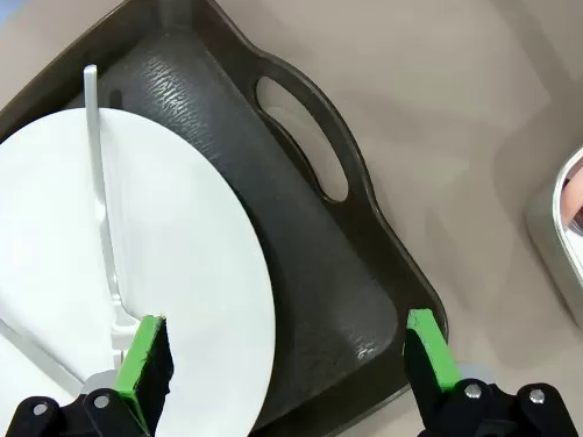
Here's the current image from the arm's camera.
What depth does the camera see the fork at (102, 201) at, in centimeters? Its depth is about 23.9 centimeters.
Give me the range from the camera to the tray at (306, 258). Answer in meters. About 0.240 meters.
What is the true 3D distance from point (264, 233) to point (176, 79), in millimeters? About 116 millimeters, straight-line.
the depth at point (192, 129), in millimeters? Estimated at 253 millimeters.
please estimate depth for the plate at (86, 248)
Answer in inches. Estimated at 9.7 inches.
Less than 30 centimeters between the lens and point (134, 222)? yes
